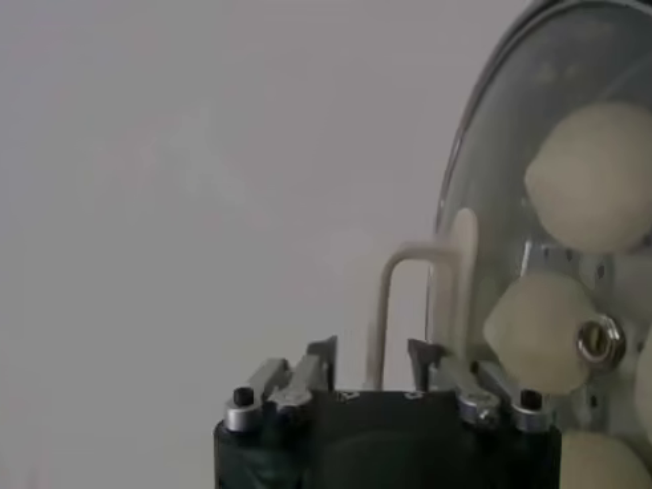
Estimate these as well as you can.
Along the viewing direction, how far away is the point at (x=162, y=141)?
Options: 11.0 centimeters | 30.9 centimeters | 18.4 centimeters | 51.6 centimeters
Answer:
51.6 centimeters
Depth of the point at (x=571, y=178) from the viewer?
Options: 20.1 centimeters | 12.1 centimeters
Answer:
20.1 centimeters
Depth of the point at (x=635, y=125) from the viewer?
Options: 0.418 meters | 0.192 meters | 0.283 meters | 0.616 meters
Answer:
0.192 meters
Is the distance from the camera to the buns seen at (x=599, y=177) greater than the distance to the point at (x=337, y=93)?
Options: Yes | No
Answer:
No
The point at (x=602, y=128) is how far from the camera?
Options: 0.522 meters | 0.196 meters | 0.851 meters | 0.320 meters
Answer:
0.196 meters
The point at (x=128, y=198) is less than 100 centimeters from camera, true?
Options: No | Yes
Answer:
Yes
